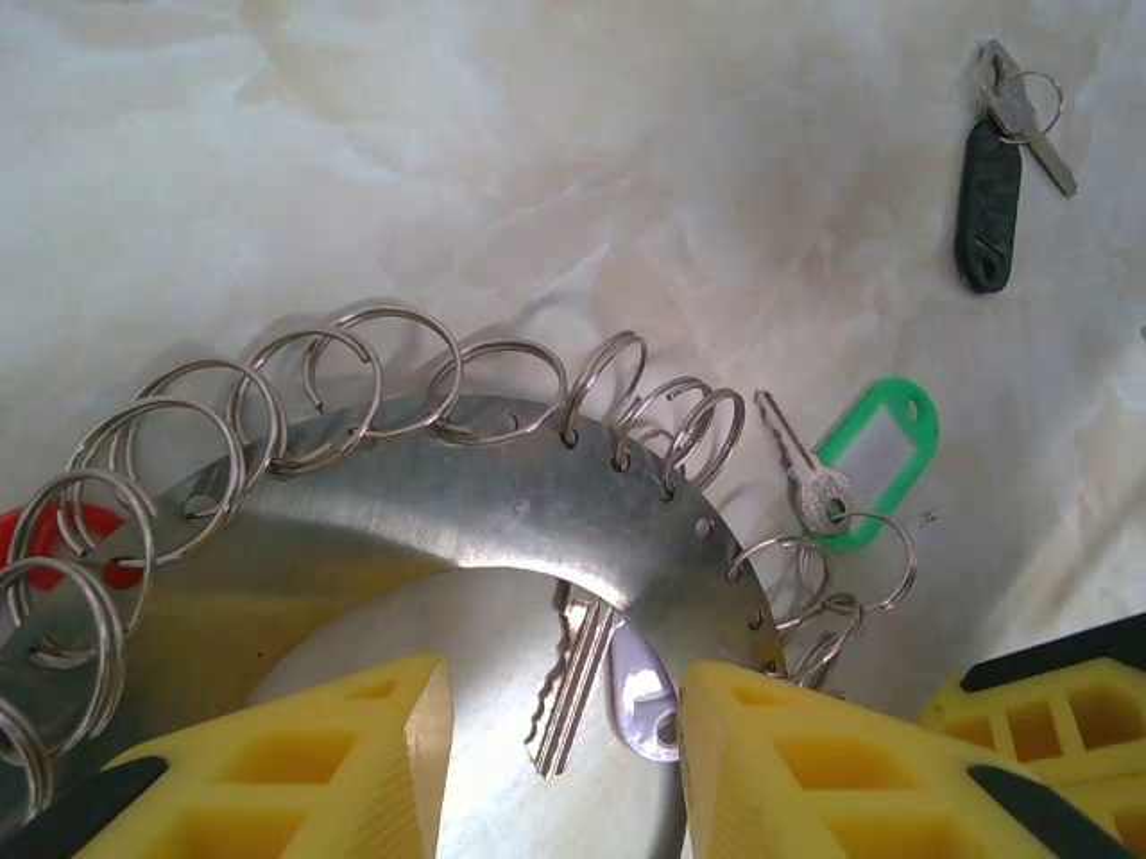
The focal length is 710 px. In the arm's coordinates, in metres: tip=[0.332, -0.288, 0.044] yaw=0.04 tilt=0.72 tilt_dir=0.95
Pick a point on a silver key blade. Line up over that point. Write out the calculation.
Silver key blade: pixel (573, 689)
Going straight down, the gripper lands at: (486, 652)
Gap right in the image ≈ 0.017 m
Gap up in the image ≈ -0.008 m
Image right, in the arm's axes = (cos(yaw), sin(yaw)) = (cos(0.04), sin(0.04)) = (0.999, 0.040)
Image up, in the arm's axes = (-sin(yaw), cos(yaw)) = (-0.040, 0.999)
Move = gap right × image right + gap up × image up = 0.017 × (0.999, 0.040) + (-0.008) × (-0.040, 0.999) = (0.017, -0.007) m
Target = tip + move = (0.332, -0.288) + (0.017, -0.007) = (0.349, -0.295) m
Length of the move = √(0.017² + (-0.007)²) = 0.018 m
Lined up to begin with (within 0.02 m)? 0.018 < 0.02, so yes
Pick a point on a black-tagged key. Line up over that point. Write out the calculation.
Black-tagged key: pixel (989, 179)
Going straight down, the gripper lands at: (486, 652)
Gap right in the image ≈ 0.136 m
Gap up in the image ≈ 0.112 m
Image right, in the arm's axes = (cos(yaw), sin(yaw)) = (cos(0.04), sin(0.04)) = (0.999, 0.040)
Image up, in the arm's axes = (-sin(yaw), cos(yaw)) = (-0.040, 0.999)
Move = gap right × image right + gap up × image up = 0.136 × (0.999, 0.040) + 0.112 × (-0.040, 0.999) = (0.131, 0.117) m
Target = tip + move = (0.332, -0.288) + (0.131, 0.117) = (0.463, -0.171) m
Length of the move = √(0.131² + 0.117²) = 0.176 m
Lined up to begin with (within 0.02 m)? 0.176 ≥ 0.02, so no
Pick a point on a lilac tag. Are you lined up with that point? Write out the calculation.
Lilac tag: pixel (641, 695)
Going straight down, the gripper lands at: (486, 652)
Gap right in the image ≈ 0.031 m
Gap up in the image ≈ -0.010 m
Image right, in the arm's axes = (cos(yaw), sin(yaw)) = (cos(0.04), sin(0.04)) = (0.999, 0.040)
Image up, in the arm's axes = (-sin(yaw), cos(yaw)) = (-0.040, 0.999)
Move = gap right × image right + gap up × image up = 0.031 × (0.999, 0.040) + (-0.010) × (-0.040, 0.999) = (0.031, -0.009) m
Target = tip + move = (0.332, -0.288) + (0.031, -0.009) = (0.363, -0.297) m
Length of the move = √(0.031² + (-0.009)²) = 0.032 m
Lined up (within 0.02 m)? 0.032 ≥ 0.02, so no
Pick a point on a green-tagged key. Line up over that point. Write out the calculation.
Green-tagged key: pixel (872, 439)
Going straight down, the gripper lands at: (486, 652)
Gap right in the image ≈ 0.094 m
Gap up in the image ≈ 0.041 m
Image right, in the arm's axes = (cos(yaw), sin(yaw)) = (cos(0.04), sin(0.04)) = (0.999, 0.040)
Image up, in the arm's axes = (-sin(yaw), cos(yaw)) = (-0.040, 0.999)
Move = gap right × image right + gap up × image up = 0.094 × (0.999, 0.040) + 0.041 × (-0.040, 0.999) = (0.092, 0.045) m
Target = tip + move = (0.332, -0.288) + (0.092, 0.045) = (0.424, -0.243) m
Length of the move = √(0.092² + 0.045²) = 0.102 m
Lined up to begin with (within 0.02 m)? 0.102 ≥ 0.02, so no
